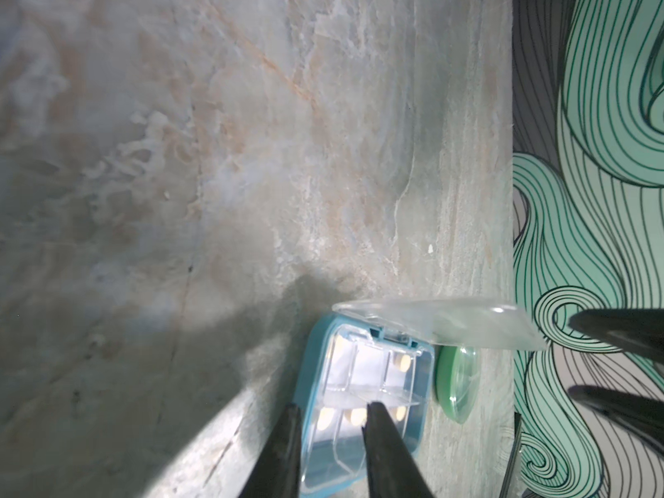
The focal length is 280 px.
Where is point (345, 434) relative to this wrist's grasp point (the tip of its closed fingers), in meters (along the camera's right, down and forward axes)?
(0.006, 0.037, 0.047)

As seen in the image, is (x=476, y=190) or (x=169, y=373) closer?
(x=169, y=373)

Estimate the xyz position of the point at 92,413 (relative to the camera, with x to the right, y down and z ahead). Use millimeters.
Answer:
(-63, 40, 73)

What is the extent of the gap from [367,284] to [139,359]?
0.110 m

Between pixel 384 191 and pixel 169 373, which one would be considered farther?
pixel 384 191

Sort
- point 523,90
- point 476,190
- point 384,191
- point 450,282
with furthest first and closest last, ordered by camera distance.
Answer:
1. point 523,90
2. point 476,190
3. point 450,282
4. point 384,191

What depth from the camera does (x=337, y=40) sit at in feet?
0.448

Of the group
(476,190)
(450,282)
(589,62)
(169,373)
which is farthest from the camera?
(589,62)

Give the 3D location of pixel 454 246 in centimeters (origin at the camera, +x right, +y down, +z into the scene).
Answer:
(11.4, -0.2, 25.8)

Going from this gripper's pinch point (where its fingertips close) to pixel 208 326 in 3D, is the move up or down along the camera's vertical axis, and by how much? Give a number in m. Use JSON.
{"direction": "up", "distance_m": 0.027}

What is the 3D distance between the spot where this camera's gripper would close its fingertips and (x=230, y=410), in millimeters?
38

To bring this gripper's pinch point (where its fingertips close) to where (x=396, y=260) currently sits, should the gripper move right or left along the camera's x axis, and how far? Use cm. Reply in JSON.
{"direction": "right", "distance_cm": 4.2}

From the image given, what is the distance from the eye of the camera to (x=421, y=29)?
0.200 m

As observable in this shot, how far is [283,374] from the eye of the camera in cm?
11.8

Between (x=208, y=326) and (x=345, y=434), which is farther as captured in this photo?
(x=345, y=434)

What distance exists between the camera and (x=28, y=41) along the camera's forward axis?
0.064 metres

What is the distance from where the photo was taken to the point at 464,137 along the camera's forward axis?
0.881 feet

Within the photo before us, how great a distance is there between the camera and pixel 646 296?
0.424 metres

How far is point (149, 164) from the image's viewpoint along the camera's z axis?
8.1cm

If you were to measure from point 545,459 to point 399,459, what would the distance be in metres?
0.762

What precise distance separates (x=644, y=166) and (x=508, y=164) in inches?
6.97

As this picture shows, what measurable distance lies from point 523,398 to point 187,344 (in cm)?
70.3

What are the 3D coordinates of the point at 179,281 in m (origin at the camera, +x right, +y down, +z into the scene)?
(-0.047, 0.010, 0.087)

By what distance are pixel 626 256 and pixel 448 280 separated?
0.393 metres

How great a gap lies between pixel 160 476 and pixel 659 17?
0.631 metres

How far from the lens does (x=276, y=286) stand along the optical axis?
114 mm

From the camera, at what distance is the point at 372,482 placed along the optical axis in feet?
0.266
